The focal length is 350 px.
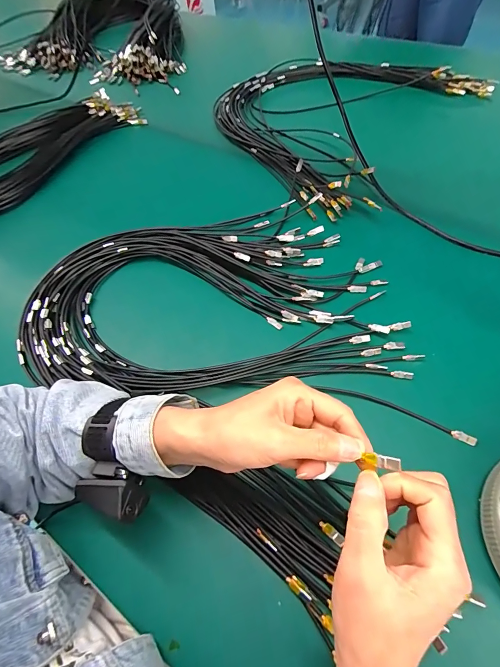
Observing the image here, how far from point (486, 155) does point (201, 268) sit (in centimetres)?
52.6

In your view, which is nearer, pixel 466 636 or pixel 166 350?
pixel 466 636

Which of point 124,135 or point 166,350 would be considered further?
point 124,135

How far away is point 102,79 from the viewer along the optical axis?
950mm

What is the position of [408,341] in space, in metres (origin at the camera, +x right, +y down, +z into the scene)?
(0.193, 0.010, 0.420)

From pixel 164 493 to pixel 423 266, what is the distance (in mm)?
440

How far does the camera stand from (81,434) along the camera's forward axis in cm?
30.0

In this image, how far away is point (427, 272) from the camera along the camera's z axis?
1.570 feet

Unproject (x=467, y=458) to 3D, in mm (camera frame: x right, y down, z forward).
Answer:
(220, 126, 350)

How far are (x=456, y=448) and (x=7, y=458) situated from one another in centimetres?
41.9

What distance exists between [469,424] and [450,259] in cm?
24.1

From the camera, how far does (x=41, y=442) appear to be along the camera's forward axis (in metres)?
0.302

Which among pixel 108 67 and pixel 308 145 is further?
pixel 108 67

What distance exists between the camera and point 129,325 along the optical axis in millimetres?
528

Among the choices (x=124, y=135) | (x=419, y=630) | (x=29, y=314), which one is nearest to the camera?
(x=419, y=630)

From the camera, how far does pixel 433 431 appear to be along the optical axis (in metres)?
0.369

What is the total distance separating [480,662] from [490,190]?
0.603 m

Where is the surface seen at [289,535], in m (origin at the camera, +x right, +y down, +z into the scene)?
(0.036, 0.188, 0.321)

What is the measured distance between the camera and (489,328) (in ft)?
1.389

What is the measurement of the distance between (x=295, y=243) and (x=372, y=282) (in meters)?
0.126

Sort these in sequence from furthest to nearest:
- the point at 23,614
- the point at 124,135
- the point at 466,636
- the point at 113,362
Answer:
the point at 124,135
the point at 113,362
the point at 466,636
the point at 23,614

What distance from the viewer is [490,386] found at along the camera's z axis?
38.6 centimetres

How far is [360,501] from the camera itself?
19.4 cm
